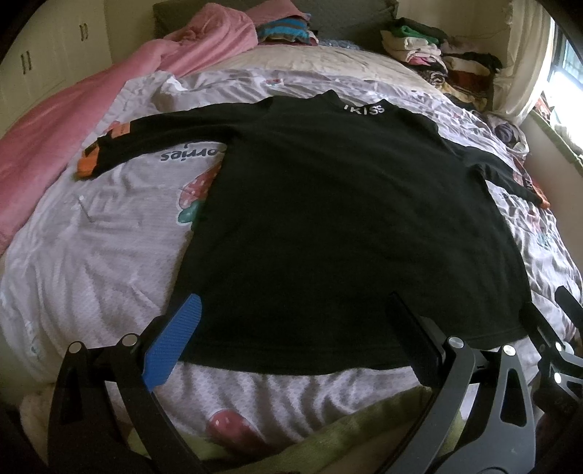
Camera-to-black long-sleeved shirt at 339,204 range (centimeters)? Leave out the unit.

23.0

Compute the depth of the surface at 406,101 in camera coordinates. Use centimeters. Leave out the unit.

50.2

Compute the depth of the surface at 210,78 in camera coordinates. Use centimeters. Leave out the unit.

53.2

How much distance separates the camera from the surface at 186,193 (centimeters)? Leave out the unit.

24.0

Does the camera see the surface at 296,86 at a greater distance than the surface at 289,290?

yep

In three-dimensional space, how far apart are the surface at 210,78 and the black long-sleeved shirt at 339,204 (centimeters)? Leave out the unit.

60.8

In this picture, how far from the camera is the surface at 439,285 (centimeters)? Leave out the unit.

18.3

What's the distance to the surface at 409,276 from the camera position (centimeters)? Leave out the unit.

18.8

